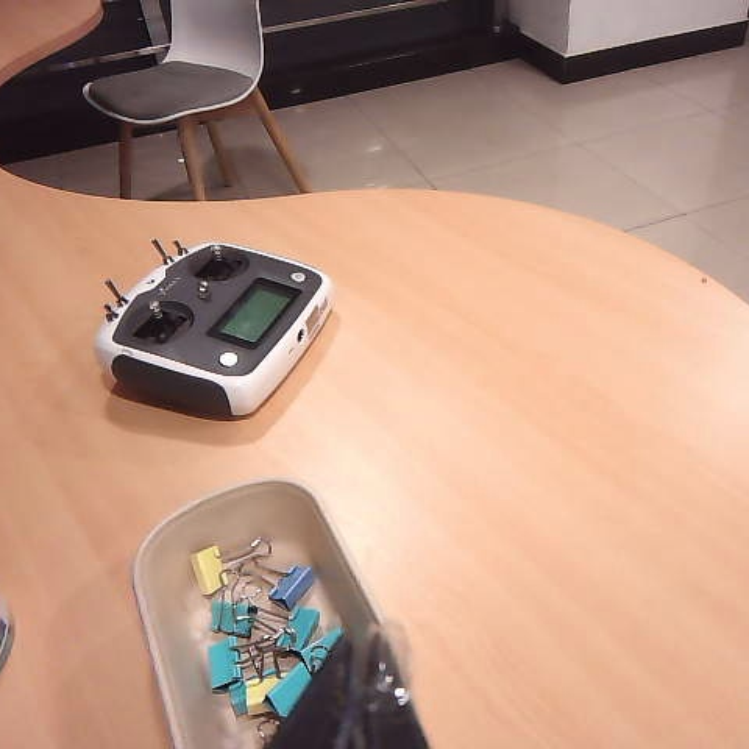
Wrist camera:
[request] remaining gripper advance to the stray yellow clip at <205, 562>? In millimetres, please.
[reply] 250 mm.
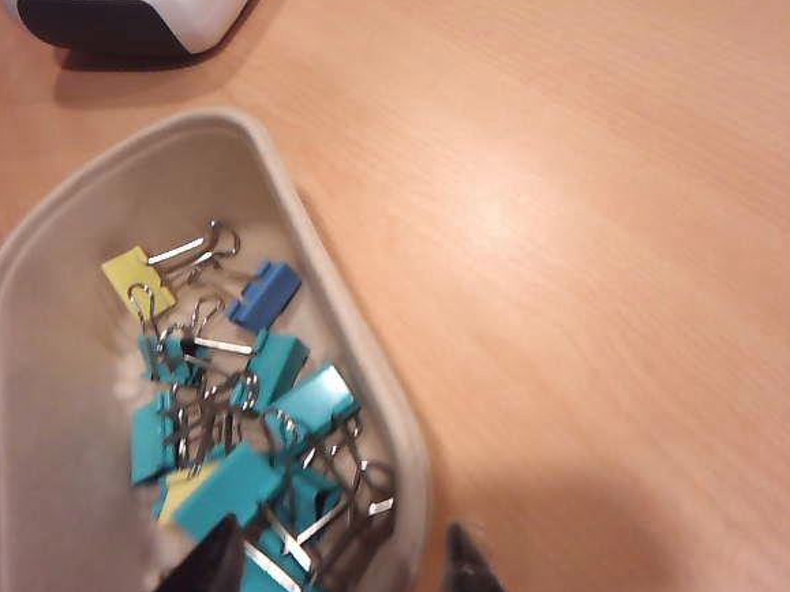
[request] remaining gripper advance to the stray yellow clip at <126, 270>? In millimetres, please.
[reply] 143 mm.
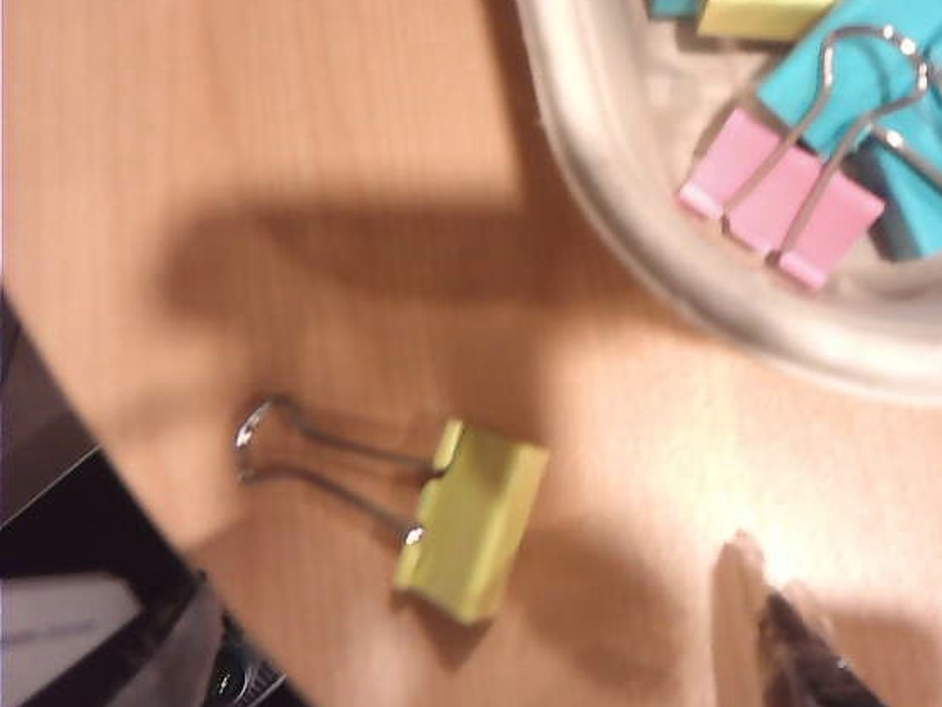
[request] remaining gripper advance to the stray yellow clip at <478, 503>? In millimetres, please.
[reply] 21 mm.
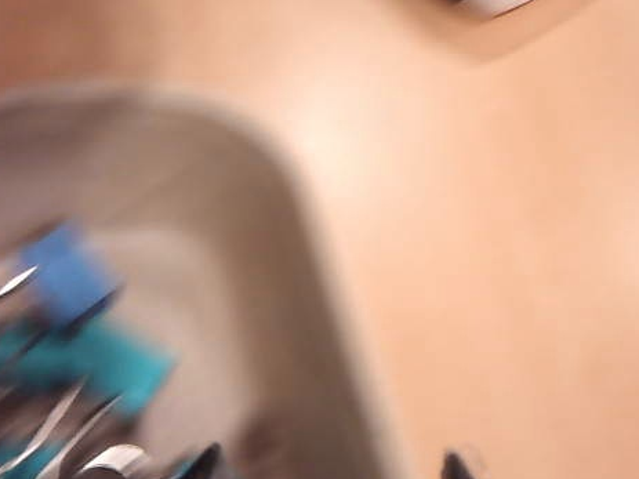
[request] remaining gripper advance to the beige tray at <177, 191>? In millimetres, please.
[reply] 101 mm.
